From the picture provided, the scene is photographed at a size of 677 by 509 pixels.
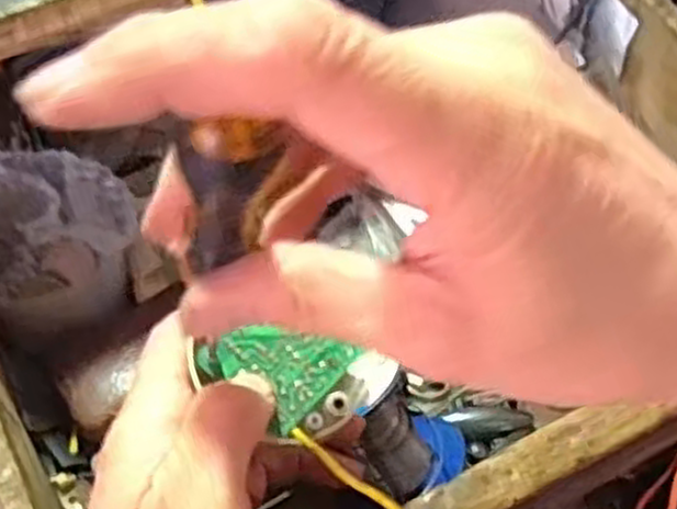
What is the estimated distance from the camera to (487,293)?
0.18 meters

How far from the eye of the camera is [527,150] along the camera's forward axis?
16.5 cm

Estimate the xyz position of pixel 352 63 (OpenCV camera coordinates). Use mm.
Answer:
(2, -33, 148)

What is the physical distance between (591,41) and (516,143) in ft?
1.19

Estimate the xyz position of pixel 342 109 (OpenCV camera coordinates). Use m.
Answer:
(0.000, -0.025, 0.152)

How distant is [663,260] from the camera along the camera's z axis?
185 mm

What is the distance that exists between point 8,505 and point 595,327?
229mm

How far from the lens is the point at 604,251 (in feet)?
0.59

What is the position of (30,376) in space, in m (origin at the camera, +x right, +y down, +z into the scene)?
(-0.161, 0.064, 0.433)

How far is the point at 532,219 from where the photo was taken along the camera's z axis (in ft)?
0.56

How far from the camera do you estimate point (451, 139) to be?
0.16 metres

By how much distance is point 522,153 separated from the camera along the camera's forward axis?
16.5cm

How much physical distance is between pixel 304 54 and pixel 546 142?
0.05 m

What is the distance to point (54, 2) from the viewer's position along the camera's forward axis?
324 millimetres

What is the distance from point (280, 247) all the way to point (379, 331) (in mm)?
31

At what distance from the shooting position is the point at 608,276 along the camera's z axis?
183mm
